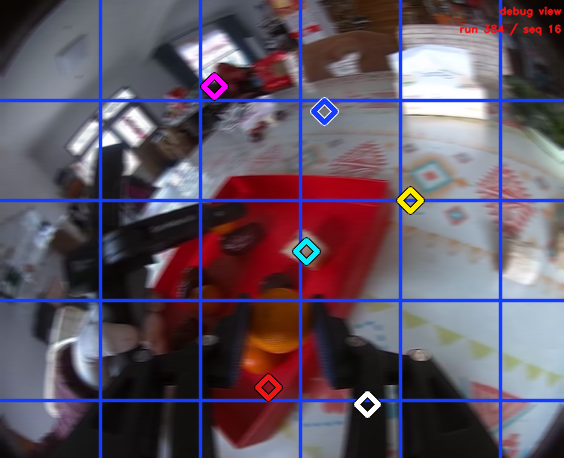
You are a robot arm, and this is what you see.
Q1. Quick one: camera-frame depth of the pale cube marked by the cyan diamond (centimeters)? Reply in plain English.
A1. In this image, the depth of the pale cube marked by the cyan diamond is roughly 16.7 cm.

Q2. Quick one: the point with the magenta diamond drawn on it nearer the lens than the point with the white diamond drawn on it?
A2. No.

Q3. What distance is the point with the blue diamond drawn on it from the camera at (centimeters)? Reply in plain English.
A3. The estimated depth of the point with the blue diamond drawn on it from the camera is 37.7 cm.

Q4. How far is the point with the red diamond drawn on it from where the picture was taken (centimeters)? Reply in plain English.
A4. Looking through the camera, the point with the red diamond drawn on it is about 14.6 cm away.

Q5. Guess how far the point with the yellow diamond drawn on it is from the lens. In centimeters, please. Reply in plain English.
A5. Along the camera's viewing axis, the point with the yellow diamond drawn on it is 17.7 cm out.

